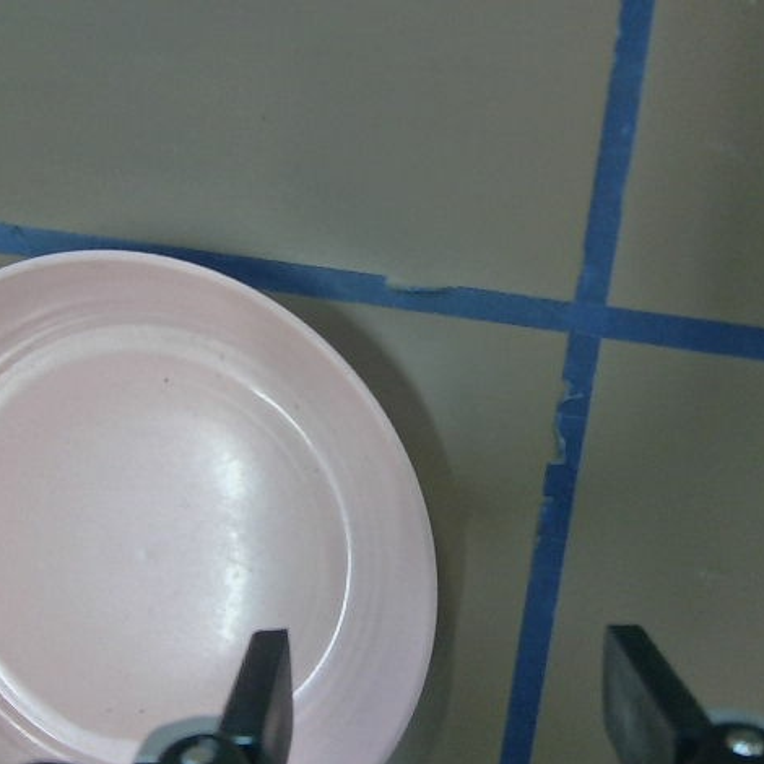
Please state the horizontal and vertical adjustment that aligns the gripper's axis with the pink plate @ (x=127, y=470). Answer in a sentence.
The move is 10.1 centimetres to the left and 2.0 centimetres up.
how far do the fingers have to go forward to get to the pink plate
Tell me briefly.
Something like 9.7 centimetres.
